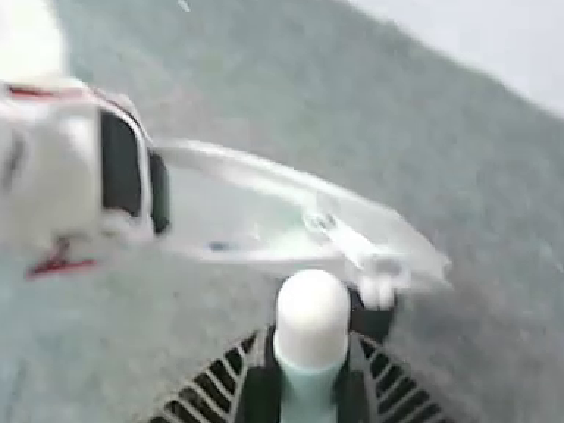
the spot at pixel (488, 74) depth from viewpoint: 0.52 m
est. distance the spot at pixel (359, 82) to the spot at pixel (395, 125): 0.06 m
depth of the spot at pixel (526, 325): 0.40 m
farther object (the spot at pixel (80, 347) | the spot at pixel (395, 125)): the spot at pixel (395, 125)
